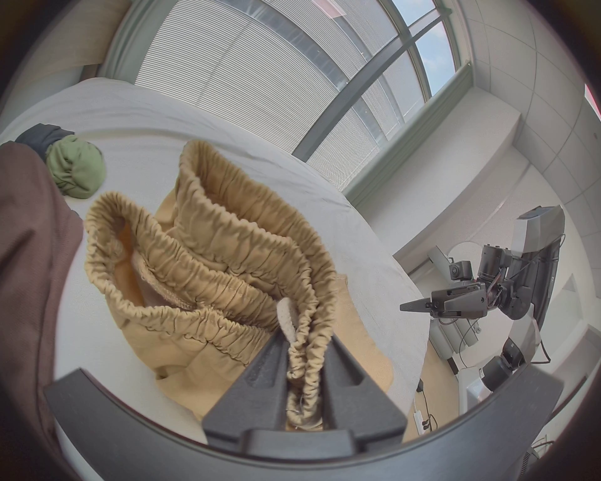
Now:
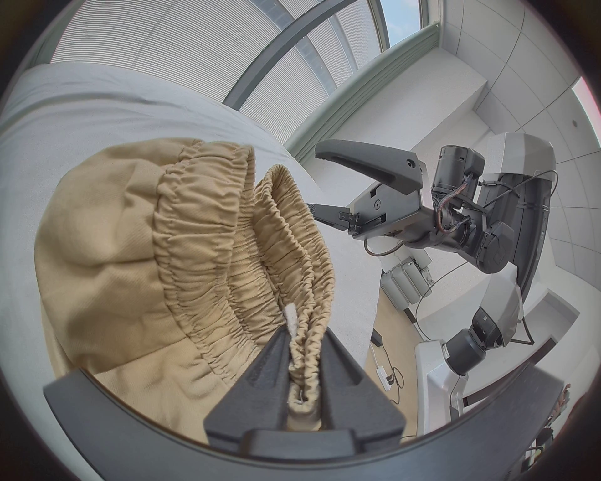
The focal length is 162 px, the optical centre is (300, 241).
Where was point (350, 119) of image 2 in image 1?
[400, 168]
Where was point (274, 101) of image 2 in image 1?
[335, 155]
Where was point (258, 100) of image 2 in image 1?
[322, 154]
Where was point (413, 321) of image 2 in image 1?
[455, 372]
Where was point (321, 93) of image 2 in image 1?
[374, 147]
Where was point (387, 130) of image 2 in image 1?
[435, 178]
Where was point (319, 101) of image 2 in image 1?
[373, 153]
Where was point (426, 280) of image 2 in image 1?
[474, 329]
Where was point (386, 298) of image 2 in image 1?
[431, 347]
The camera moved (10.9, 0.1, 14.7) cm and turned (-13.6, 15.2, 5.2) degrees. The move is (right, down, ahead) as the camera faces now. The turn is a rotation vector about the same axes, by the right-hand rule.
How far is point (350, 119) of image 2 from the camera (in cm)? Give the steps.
Same point in image 1: (400, 168)
Lens distortion: too large to triangulate
Depth: about 154.1 cm
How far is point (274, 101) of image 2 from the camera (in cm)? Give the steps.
Same point in image 1: (335, 155)
Lens distortion: too large to triangulate
Depth: about 108.8 cm
